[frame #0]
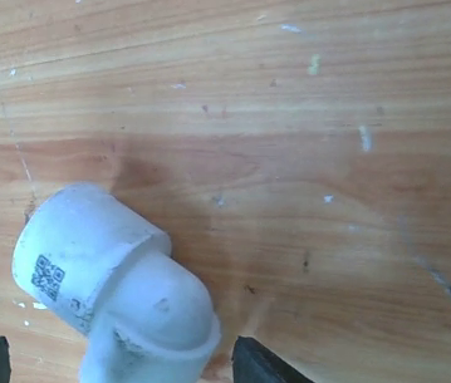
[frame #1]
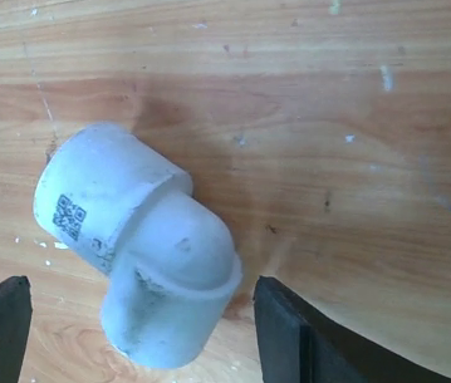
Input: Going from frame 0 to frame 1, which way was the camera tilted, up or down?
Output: down
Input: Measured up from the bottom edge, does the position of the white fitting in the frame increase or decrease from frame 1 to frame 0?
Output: decrease
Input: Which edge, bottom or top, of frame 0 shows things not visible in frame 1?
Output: top
